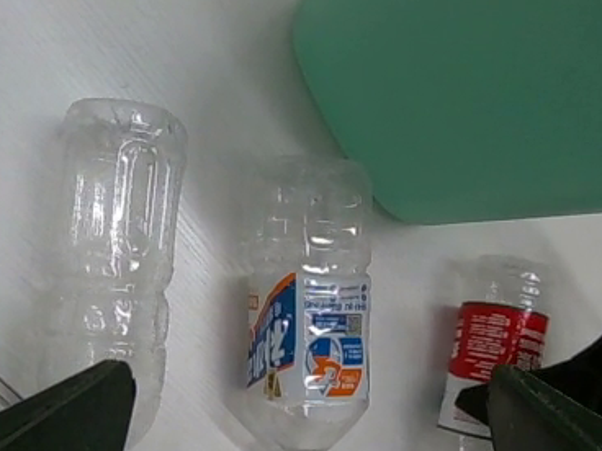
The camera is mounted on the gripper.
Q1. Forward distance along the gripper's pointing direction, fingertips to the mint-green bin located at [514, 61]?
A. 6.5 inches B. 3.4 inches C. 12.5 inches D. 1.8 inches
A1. A.

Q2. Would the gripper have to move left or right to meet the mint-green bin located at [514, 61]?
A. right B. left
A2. A.

